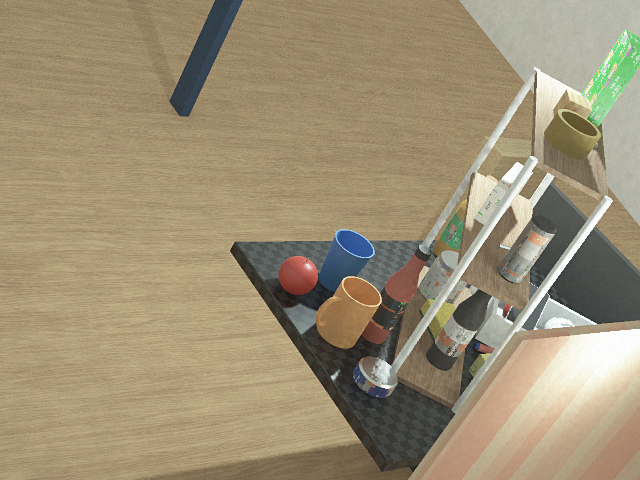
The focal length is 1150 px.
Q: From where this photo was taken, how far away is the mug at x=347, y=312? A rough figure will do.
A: 2.2 metres
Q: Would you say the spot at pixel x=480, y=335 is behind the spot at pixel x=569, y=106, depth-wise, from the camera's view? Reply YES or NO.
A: YES
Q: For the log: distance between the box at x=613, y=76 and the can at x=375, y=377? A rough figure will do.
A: 0.7 metres
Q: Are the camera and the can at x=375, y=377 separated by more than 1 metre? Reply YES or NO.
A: YES
